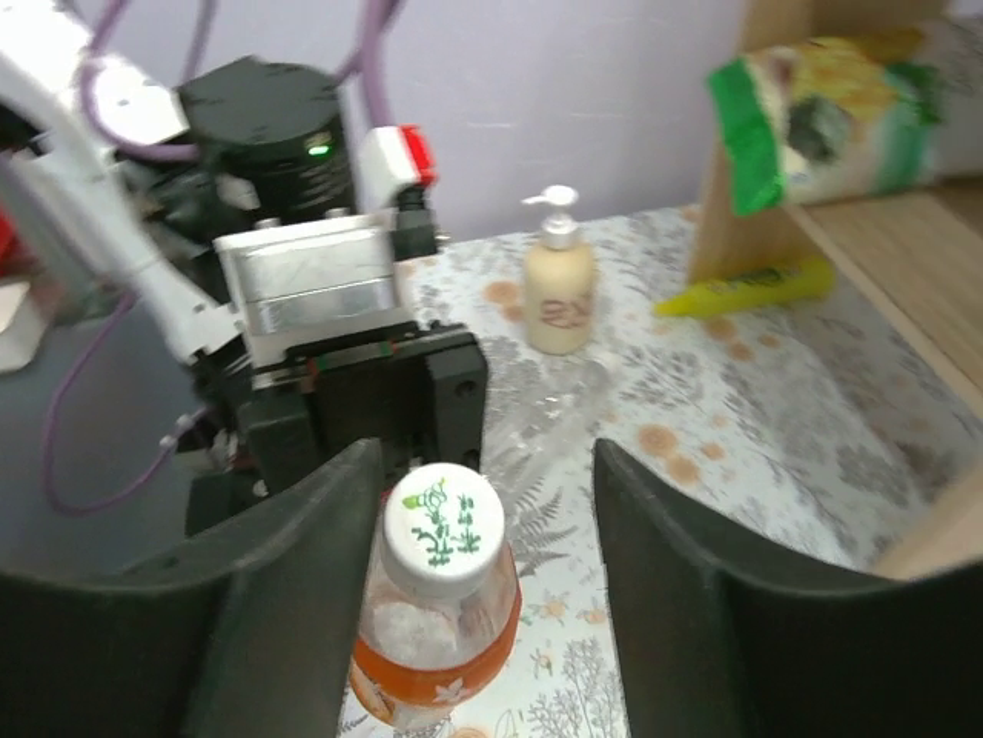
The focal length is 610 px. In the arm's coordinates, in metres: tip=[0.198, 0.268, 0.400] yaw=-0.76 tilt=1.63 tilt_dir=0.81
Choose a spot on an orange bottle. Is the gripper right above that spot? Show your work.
Orange bottle: at (441, 606)
Spot straight below the gripper: below the picture
Offset right in the picture ≈ -0.013 m
Offset up in the picture ≈ -0.029 m (measured in the arm's xy plane; from this camera angle, the point appears above the landing spot)
Picture right, in the arm's axes = (cos(yaw), sin(yaw)) = (cos(-0.76), sin(-0.76)) = (0.725, -0.689)
Picture up, in the arm's axes = (-sin(yaw), cos(yaw)) = (0.689, 0.725)
Move = offset right × picture right + offset up × picture up = -0.013 × (0.725, -0.689) + (-0.029) × (0.689, 0.725) = (-0.029, -0.012) m
New position = tip + move = (0.198, 0.268) + (-0.029, -0.012) = (0.169, 0.256) m
Distance to move = √((-0.029)² + (-0.012)²) = 0.031 m
Lined up (within 0.02 m)? 0.031 ≥ 0.02, so no
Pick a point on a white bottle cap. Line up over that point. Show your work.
White bottle cap: at (446, 515)
Spot straight below the gripper: below the picture
Offset right in the picture ≈ -0.010 m
Offset up in the picture ≈ -0.015 m (measured in the arm's xy plane; from this camera angle, the point appears above the landing spot)
Picture right, in the arm's axes = (cos(yaw), sin(yaw)) = (cos(-0.76), sin(-0.76)) = (0.725, -0.689)
Picture up, in the arm's axes = (-sin(yaw), cos(yaw)) = (0.689, 0.725)
Move = offset right × picture right + offset up × picture up = -0.010 × (0.725, -0.689) + (-0.015) × (0.689, 0.725) = (-0.018, -0.004) m
New position = tip + move = (0.198, 0.268) + (-0.018, -0.004) = (0.180, 0.264) m
Distance to move = √((-0.018)² + (-0.004)²) = 0.018 m
Lined up already (within 0.02 m)? 0.018 < 0.02, so yes
